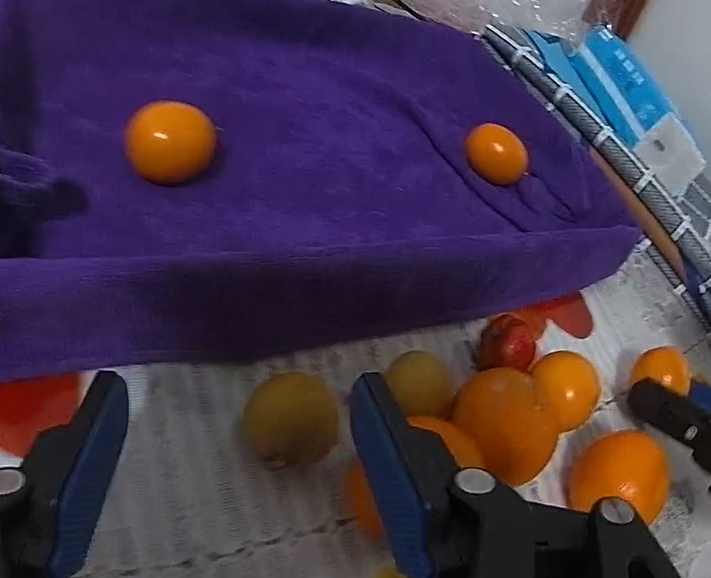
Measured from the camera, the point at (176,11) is 0.240 m away.
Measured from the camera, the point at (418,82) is 0.321 m away.
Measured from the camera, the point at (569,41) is 0.476 m away.
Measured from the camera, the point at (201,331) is 0.142 m away.
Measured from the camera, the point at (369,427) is 0.103 m away.
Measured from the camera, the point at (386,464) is 0.092 m away.
